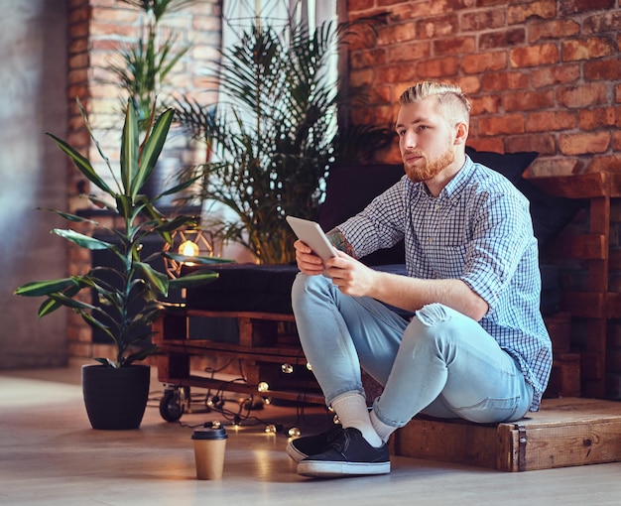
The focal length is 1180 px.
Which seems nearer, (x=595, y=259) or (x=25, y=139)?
(x=595, y=259)

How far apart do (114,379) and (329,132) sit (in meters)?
1.63

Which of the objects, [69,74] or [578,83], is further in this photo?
[69,74]

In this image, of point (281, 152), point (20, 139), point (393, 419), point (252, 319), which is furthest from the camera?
point (20, 139)

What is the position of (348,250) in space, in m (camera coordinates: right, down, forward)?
(0.12, -0.01, 3.59)

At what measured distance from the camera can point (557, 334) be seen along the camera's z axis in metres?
4.25

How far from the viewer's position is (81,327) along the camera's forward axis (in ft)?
22.2

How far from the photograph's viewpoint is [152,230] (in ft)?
14.1

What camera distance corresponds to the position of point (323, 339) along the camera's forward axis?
128 inches

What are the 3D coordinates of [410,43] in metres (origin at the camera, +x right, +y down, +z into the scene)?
(0.43, -0.91, 5.14)

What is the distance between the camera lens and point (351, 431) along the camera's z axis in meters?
3.14

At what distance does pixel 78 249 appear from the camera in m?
6.75

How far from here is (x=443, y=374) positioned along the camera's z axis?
308cm

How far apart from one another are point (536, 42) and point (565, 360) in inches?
50.3

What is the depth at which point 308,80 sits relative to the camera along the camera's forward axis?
5086 mm

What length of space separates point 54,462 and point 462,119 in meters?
1.56

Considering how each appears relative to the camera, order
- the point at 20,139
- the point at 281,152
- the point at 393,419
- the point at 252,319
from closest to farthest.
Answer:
the point at 393,419 → the point at 252,319 → the point at 281,152 → the point at 20,139

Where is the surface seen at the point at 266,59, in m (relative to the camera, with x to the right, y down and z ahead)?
(-0.19, -0.84, 5.09)

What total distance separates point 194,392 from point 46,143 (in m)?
1.96

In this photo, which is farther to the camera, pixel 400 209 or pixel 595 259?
pixel 595 259

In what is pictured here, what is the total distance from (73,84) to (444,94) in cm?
376

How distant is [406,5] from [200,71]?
1.91m

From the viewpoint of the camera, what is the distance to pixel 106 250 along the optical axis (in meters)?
6.58
